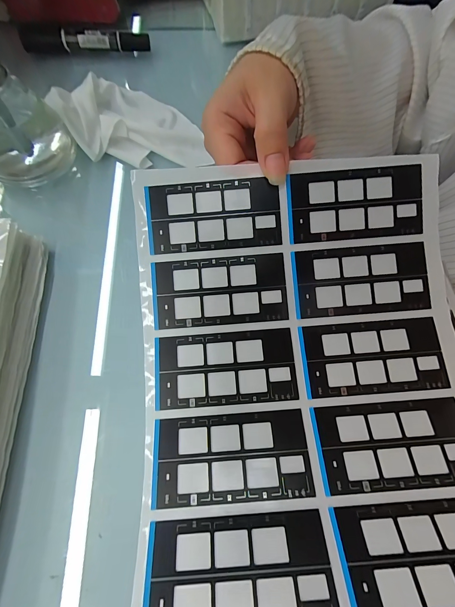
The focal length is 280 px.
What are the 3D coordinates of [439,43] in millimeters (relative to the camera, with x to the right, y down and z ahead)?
(181, -222, 243)

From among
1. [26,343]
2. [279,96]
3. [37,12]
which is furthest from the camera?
[37,12]

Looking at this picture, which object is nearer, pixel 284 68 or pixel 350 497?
pixel 350 497

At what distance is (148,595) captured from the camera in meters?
0.136

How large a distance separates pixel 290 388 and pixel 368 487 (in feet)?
0.215

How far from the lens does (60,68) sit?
1.193 ft

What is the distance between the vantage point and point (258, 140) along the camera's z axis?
7.04 inches

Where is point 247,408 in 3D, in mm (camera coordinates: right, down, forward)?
(12, 65, 178)

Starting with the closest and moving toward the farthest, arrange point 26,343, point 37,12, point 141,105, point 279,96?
point 279,96
point 26,343
point 141,105
point 37,12

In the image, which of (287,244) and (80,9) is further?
(80,9)

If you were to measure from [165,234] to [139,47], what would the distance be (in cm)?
30.9

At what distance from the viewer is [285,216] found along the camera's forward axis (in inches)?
7.59

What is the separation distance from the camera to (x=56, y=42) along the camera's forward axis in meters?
0.331

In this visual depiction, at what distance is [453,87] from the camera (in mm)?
226

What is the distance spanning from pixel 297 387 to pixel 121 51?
1.396 ft

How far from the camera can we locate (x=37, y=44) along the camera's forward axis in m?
0.333

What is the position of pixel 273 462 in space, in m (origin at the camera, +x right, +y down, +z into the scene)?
(0.026, 0.092, 0.165)

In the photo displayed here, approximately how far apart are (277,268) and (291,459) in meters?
0.118

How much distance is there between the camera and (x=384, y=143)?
0.847 feet

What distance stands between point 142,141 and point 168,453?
27.8cm

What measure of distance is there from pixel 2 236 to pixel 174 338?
14.8cm

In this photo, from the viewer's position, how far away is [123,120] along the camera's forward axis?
27.4cm

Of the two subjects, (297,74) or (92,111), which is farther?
(92,111)
